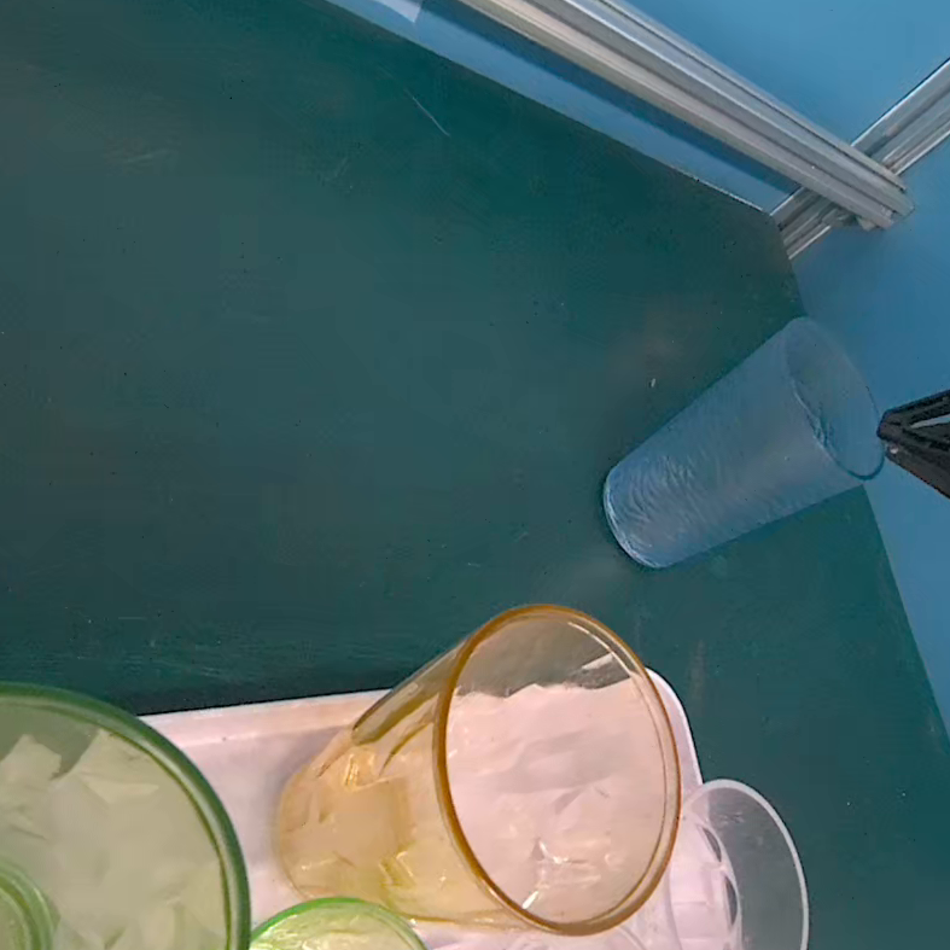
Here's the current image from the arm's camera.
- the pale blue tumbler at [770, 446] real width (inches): 3
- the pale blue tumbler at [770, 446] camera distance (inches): 15
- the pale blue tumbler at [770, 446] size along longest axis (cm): 15
